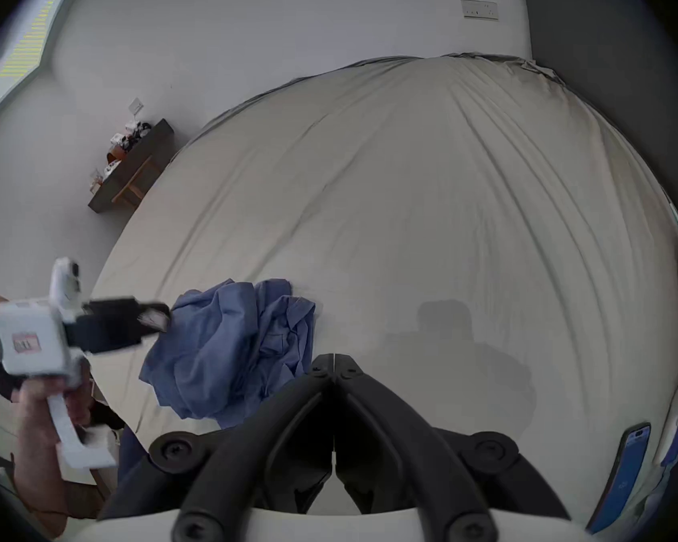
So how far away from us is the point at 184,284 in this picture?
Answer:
36.8 cm from the camera.
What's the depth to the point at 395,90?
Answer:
Approximately 51.1 cm.
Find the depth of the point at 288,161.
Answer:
Close to 45.0 cm.
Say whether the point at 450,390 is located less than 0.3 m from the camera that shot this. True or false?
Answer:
True
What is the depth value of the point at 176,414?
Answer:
23.8 cm.
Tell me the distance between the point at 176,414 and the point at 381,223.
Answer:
approx 40.8 cm
